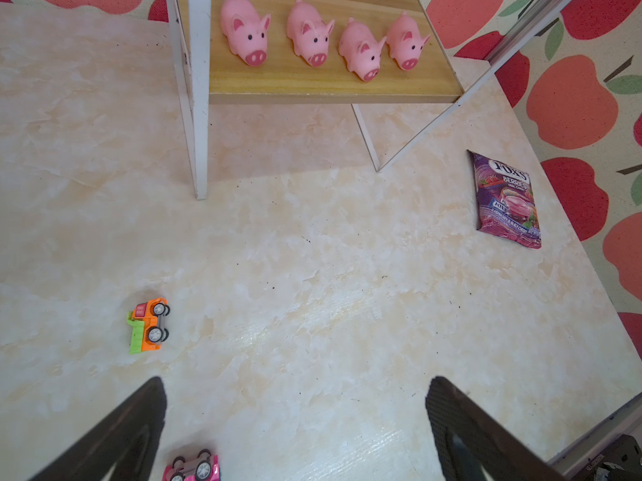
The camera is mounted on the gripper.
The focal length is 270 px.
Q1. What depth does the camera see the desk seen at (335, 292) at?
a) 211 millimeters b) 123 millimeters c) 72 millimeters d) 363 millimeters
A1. d) 363 millimeters

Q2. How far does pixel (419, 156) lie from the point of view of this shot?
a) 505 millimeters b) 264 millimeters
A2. a) 505 millimeters

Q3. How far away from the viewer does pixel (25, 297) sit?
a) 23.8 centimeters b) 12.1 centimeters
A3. a) 23.8 centimeters

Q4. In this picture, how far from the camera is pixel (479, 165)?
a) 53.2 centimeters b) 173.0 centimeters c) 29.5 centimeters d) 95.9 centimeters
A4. a) 53.2 centimeters

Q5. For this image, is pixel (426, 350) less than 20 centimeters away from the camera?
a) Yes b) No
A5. b) No

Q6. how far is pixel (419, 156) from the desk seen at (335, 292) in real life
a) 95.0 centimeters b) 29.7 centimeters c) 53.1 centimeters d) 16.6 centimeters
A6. b) 29.7 centimeters

